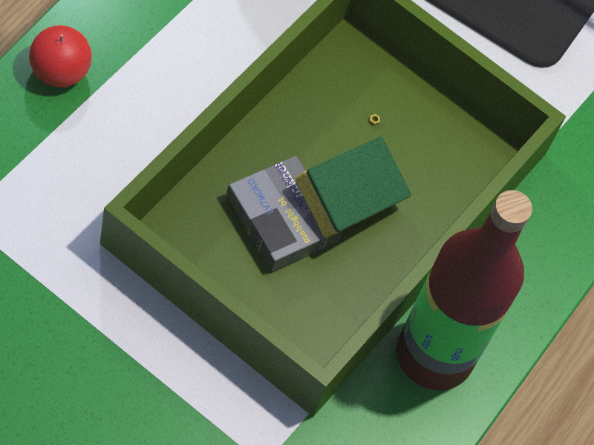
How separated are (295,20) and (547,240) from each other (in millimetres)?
342

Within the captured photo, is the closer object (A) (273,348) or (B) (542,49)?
(A) (273,348)

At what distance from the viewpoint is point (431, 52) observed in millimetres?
1881

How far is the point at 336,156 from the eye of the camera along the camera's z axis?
1.777m

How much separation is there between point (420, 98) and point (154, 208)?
0.301 m

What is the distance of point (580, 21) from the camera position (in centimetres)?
196.2

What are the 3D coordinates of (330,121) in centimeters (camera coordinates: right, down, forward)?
(3.4, -10.1, 187.2)

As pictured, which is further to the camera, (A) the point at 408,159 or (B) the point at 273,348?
(A) the point at 408,159

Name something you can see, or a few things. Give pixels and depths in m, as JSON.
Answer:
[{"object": "bottle", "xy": [465, 297], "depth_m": 1.592}]

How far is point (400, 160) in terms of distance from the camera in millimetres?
1863

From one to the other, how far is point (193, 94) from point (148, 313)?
0.796 ft

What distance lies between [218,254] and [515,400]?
37.86 inches

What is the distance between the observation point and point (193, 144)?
1771mm

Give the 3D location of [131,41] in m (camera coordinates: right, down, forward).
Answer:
(-0.165, -0.181, 1.885)

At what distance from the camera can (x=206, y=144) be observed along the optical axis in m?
1.812

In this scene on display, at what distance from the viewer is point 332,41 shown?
191.5cm

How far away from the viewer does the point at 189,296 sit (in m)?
1.723

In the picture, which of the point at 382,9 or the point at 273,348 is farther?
the point at 382,9
